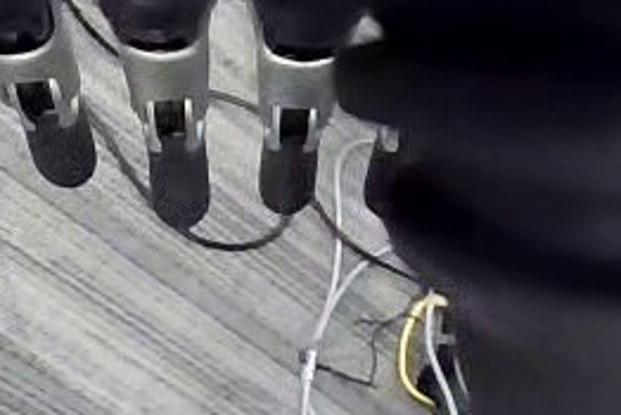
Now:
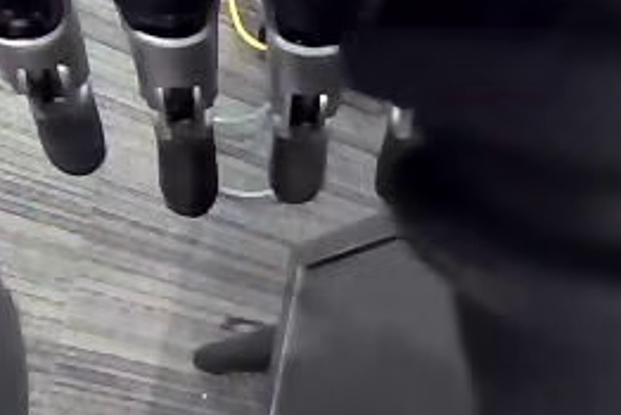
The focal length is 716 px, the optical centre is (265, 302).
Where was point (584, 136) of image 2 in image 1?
on the gripper
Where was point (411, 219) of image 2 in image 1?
on the gripper
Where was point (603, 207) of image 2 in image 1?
on the gripper
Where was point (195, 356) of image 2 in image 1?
out of view
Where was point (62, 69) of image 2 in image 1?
on the gripper
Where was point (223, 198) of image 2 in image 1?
out of view
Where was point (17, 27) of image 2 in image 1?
on the gripper
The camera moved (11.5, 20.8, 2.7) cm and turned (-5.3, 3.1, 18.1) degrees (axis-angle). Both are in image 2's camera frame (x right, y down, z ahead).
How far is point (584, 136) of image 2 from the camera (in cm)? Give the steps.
Same point in image 1: it moves with the camera, so can't triangulate
Depth by eye ≈ 5.2 cm
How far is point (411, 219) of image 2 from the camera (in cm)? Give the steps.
Same point in image 1: it moves with the camera, so can't triangulate
Depth by eye ≈ 8.0 cm
